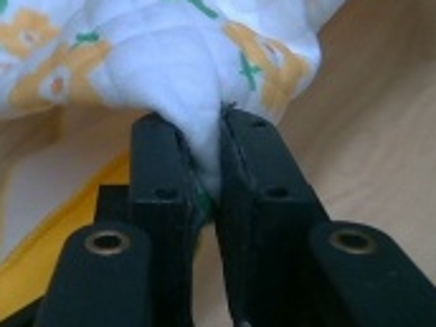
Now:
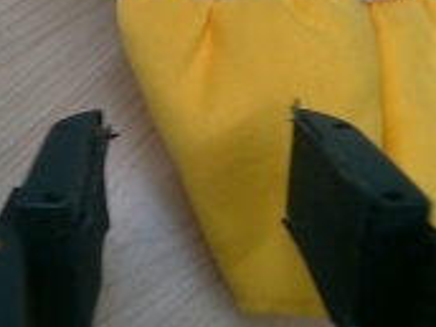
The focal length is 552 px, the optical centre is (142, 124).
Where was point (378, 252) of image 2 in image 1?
on the gripper
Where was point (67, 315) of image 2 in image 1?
on the gripper
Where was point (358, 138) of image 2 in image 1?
on the gripper
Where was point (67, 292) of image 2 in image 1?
on the gripper
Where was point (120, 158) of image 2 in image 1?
out of view
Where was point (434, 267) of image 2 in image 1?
on the gripper
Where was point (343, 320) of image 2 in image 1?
on the gripper
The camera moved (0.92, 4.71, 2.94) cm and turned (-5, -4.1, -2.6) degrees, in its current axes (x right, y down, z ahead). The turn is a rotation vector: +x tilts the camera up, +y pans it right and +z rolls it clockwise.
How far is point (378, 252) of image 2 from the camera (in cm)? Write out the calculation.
In image 1: it moves with the camera, so can't triangulate
Estimated depth ≈ 7.2 cm
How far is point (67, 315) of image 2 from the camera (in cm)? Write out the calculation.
In image 1: it moves with the camera, so can't triangulate
Estimated depth ≈ 7.7 cm
